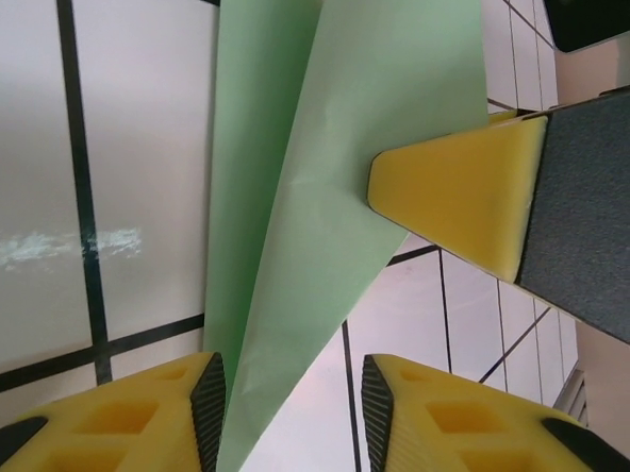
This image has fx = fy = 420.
Q1. Estimate how far the light green paper near (368, 89) sits to the left or right of the gripper tips.
A1. right by 2.3 centimeters

Q2. Using the camera on my hand, how far up or down is the light green paper near (368, 89) from where I point?
A2. up by 5.1 centimeters

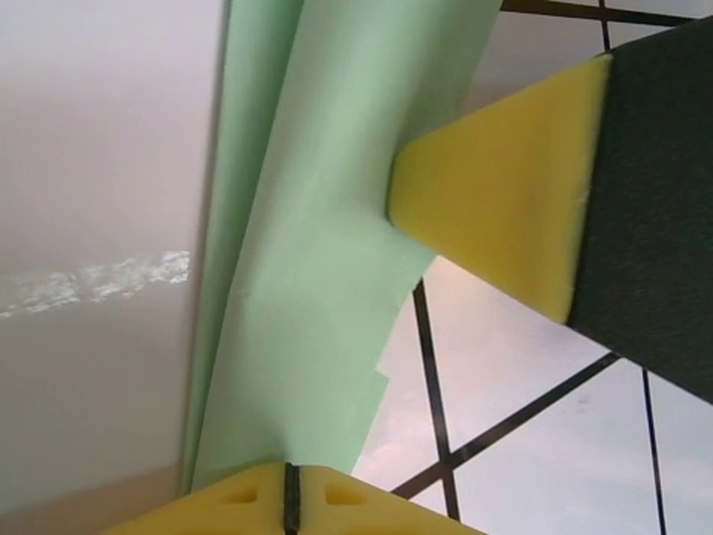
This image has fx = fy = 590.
Q3. Estimate how far the green paper near (355, 54) sits to the left or right of the gripper tips.
A3. right by 1.0 centimeters

Q4. Using the camera on my hand, how far up or down is the green paper near (355, 54) from where I point?
A4. up by 6.2 centimeters

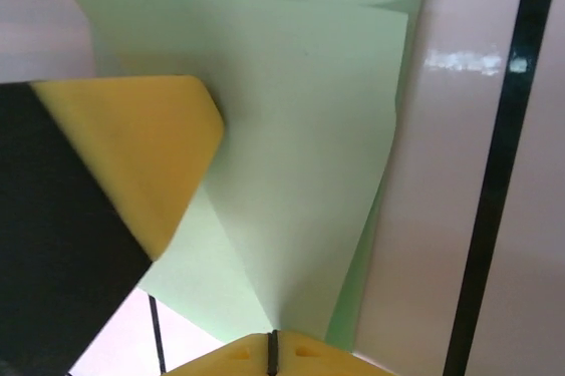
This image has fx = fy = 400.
Q5. Estimate how far the paper near (301, 74) sits to the left or right of the gripper tips.
A5. right by 0.5 centimeters

Q6. Using the camera on my hand, how far up or down is the paper near (301, 74) from where I point?
A6. up by 6.1 centimeters

